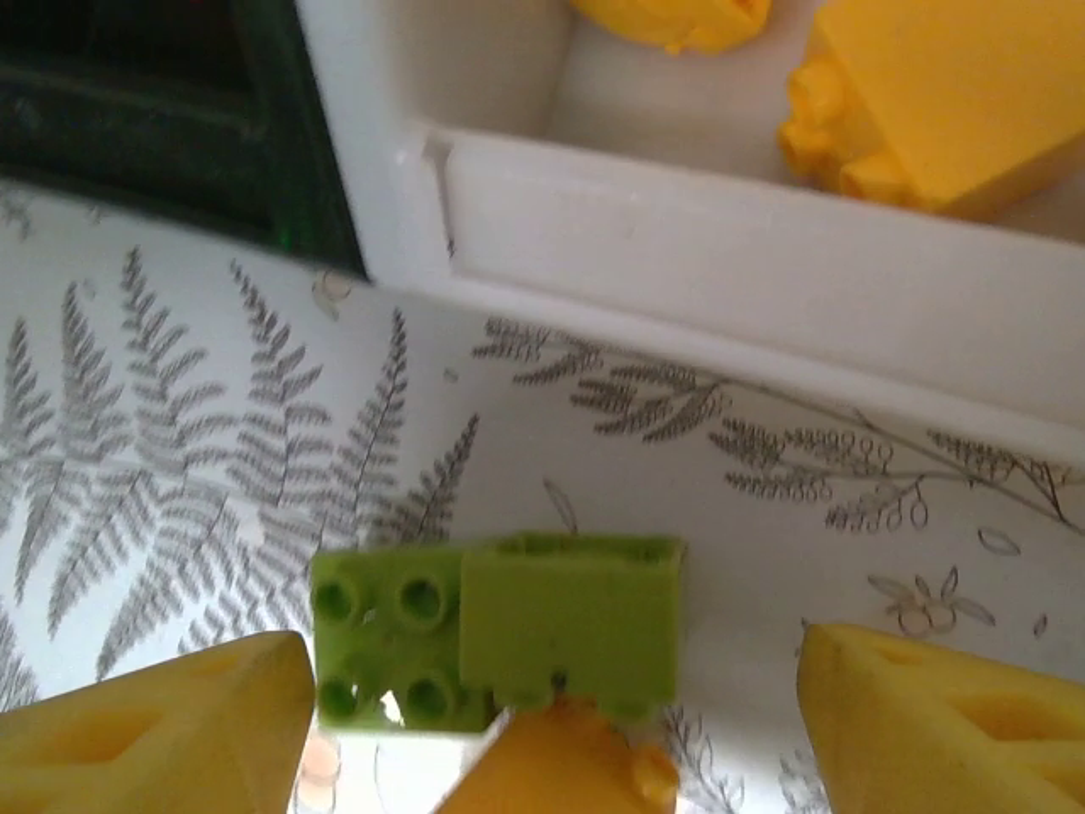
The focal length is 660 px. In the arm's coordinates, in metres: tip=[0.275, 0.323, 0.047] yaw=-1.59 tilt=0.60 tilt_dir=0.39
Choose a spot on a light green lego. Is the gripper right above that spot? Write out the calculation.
Light green lego: at (385, 606)
Spot straight below the gripper: (557, 657)
Error right in the image ~ -0.033 m
Error up in the image ~ 0.004 m
Image right, in the arm's axes = (cos(yaw), sin(yaw)) = (cos(-1.59), sin(-1.59)) = (-0.019, -1.000)
Image up, in the arm's axes = (-sin(yaw), cos(yaw)) = (1.000, -0.019)
Move = error right * image right + error up * image up = -0.033 * (-0.019, -1.000) + 0.004 * (1.000, -0.019) = (0.005, 0.033) m
Target = tip + move = (0.275, 0.323) + (0.005, 0.033) = (0.280, 0.356) m
Length of the move = sqrt(0.005**2 + 0.033**2) = 0.033 m
Lined up (within 0.02 m)? 0.033 >= 0.02, so no
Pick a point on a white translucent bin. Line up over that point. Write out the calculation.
White translucent bin: at (548, 170)
Spot straight below the gripper: (557, 657)
Error right in the image ~ 0.004 m
Error up in the image ~ 0.064 m
Image right, in the arm's axes = (cos(yaw), sin(yaw)) = (cos(-1.59), sin(-1.59)) = (-0.019, -1.000)
Image up, in the arm's axes = (-sin(yaw), cos(yaw)) = (1.000, -0.019)
Move = error right * image right + error up * image up = 0.004 * (-0.019, -1.000) + 0.064 * (1.000, -0.019) = (0.064, -0.005) m
Target = tip + move = (0.275, 0.323) + (0.064, -0.005) = (0.339, 0.318) m
Length of the move = sqrt(0.064**2 + (-0.005)**2) = 0.064 m
Lined up before moving (within 0.02 m)? 0.064 >= 0.02, so no
